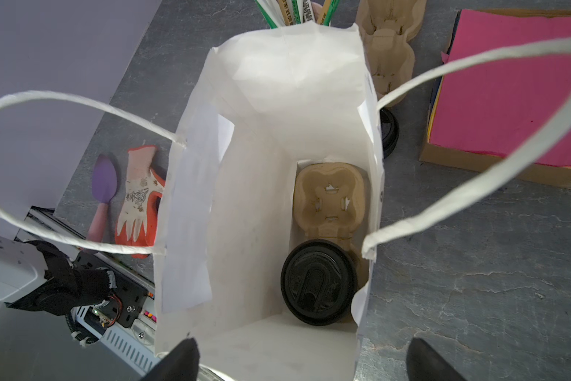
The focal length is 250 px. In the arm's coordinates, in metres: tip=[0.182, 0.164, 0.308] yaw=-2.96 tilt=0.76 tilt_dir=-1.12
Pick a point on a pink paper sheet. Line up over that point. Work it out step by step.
Pink paper sheet: pixel (499, 98)
Spot straight below the gripper: (342, 312)
Gap right in the picture ~ 0.217 m
Gap up in the picture ~ 0.256 m
Picture right, in the arm's axes = (cos(yaw), sin(yaw)) = (cos(-2.96), sin(-2.96)) = (-0.984, -0.181)
Picture up, in the arm's axes = (-sin(yaw), cos(yaw)) = (0.181, -0.984)
Move = gap right * picture right + gap up * picture up = 0.217 * (-0.984, -0.181) + 0.256 * (0.181, -0.984) = (-0.167, -0.291) m
Target = tip + move = (0.182, 0.164) + (-0.167, -0.291) = (0.015, -0.127) m
Distance to move = sqrt((-0.167)**2 + (-0.291)**2) = 0.336 m
Lined up before the move (within 0.02 m)? 0.336 >= 0.02, so no
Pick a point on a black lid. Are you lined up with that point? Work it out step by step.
Black lid: pixel (318, 274)
Spot straight below the gripper: (342, 312)
Gap right in the picture ~ -0.025 m
Gap up in the picture ~ 0.036 m
Picture right, in the arm's axes = (cos(yaw), sin(yaw)) = (cos(-2.96), sin(-2.96)) = (-0.984, -0.181)
Picture up, in the arm's axes = (-sin(yaw), cos(yaw)) = (0.181, -0.984)
Move = gap right * picture right + gap up * picture up = -0.025 * (-0.984, -0.181) + 0.036 * (0.181, -0.984) = (0.031, -0.031) m
Target = tip + move = (0.182, 0.164) + (0.031, -0.031) = (0.213, 0.133) m
Distance to move = sqrt(0.031**2 + (-0.031)**2) = 0.044 m
Lined up (within 0.02 m)? 0.044 >= 0.02, so no
